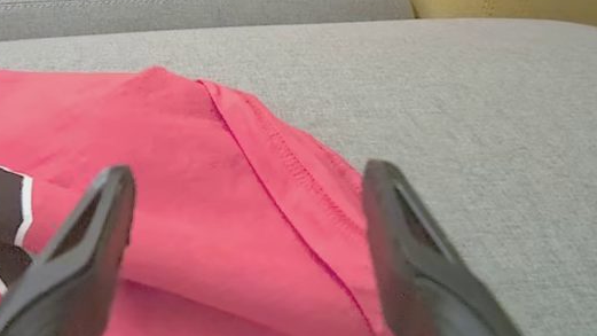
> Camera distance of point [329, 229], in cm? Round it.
19 centimeters
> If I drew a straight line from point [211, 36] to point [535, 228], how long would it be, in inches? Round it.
10 inches
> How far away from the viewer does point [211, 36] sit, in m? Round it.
0.39 meters
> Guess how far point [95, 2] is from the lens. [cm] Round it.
55 centimeters
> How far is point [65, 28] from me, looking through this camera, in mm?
544 millimeters
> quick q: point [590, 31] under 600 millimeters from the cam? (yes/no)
yes
